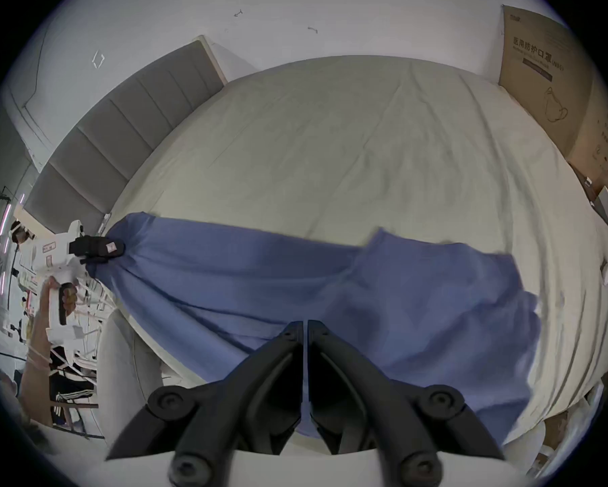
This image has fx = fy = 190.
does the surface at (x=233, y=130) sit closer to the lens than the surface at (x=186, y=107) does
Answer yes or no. yes
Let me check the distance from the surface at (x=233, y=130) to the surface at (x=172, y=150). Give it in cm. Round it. 26 cm
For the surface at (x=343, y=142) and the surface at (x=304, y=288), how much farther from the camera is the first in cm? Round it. 8 cm
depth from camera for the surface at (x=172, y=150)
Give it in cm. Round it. 46 cm
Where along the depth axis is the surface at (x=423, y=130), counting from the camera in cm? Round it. 24 cm
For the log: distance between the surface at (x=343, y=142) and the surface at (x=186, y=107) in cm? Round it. 89 cm
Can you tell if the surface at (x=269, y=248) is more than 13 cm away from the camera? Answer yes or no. yes
